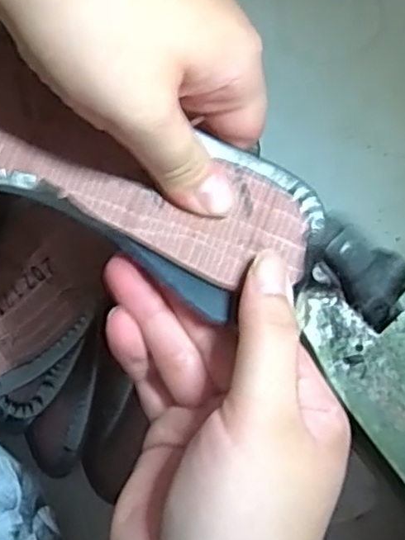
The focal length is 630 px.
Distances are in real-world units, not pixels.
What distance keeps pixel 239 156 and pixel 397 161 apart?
0.23 m

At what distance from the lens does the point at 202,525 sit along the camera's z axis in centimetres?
18.9

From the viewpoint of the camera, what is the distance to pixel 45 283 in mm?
333

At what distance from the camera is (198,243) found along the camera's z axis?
0.24 meters

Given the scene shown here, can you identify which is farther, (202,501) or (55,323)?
(55,323)

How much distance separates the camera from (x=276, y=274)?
0.23m

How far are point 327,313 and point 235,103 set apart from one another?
86mm

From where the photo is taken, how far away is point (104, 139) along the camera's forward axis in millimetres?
233

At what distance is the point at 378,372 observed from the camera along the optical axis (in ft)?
0.79

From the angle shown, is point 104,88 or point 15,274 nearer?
point 104,88

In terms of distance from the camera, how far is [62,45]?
0.586ft

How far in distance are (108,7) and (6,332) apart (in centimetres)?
20.9

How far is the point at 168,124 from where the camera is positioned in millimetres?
200

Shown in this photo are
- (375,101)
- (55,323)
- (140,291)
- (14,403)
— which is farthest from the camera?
(375,101)

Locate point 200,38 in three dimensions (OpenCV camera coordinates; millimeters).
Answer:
(-1, -71, 193)

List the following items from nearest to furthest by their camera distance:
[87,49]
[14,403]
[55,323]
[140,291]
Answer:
[87,49] < [140,291] < [55,323] < [14,403]

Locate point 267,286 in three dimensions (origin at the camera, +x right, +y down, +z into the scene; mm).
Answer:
(23, 6, 221)

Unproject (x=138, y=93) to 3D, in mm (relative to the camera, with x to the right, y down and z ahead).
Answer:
(-19, -53, 189)

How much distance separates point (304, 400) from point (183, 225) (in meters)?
0.08

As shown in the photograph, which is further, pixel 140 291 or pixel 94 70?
pixel 140 291

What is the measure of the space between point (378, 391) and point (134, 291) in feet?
0.32

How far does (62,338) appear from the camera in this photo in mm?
333

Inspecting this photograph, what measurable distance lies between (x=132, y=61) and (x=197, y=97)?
4.0 centimetres
